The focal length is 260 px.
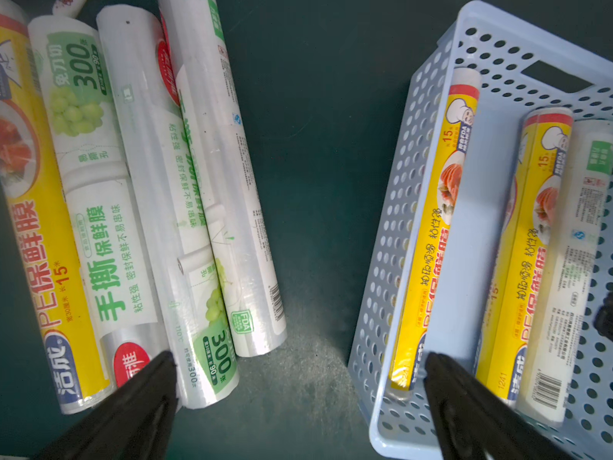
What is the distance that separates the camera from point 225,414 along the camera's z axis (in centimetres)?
25.4

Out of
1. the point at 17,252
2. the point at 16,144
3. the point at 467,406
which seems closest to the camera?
the point at 467,406

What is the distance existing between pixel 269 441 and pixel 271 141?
28.2 cm

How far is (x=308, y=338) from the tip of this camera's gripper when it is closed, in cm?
17.9

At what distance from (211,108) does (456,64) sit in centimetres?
23.8

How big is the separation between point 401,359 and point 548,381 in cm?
16.0

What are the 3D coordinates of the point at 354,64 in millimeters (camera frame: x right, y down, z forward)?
(50, -164, 270)

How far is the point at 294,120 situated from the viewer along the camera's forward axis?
0.260 metres

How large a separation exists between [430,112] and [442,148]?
4.3cm

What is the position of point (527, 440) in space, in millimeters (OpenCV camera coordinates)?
(50, 45, 60)

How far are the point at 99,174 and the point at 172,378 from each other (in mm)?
168

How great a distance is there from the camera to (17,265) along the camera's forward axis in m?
0.221

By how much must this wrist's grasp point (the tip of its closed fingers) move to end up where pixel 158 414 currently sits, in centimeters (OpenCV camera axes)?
(-4.9, 0.8, -1.0)

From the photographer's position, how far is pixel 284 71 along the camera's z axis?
258 millimetres

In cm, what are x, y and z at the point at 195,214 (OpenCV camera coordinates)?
(-9.1, -1.2, 21.0)

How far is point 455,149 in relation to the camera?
0.245 meters

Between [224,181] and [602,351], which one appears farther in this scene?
[602,351]

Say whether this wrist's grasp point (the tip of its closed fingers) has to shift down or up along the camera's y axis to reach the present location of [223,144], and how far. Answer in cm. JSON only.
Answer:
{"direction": "up", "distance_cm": 11.3}

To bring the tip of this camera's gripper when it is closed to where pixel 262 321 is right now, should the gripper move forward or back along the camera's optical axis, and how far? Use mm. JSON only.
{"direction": "forward", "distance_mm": 114}

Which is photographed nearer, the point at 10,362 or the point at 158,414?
the point at 158,414

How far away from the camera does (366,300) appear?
0.853ft

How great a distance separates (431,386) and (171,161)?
0.696 feet

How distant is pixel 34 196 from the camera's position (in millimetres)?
190

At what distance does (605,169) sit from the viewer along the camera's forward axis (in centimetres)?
26.3

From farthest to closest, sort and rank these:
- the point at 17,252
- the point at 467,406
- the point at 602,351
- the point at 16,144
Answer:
the point at 602,351 > the point at 17,252 > the point at 16,144 > the point at 467,406

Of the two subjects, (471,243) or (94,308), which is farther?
(471,243)

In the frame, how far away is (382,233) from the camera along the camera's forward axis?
0.853 ft
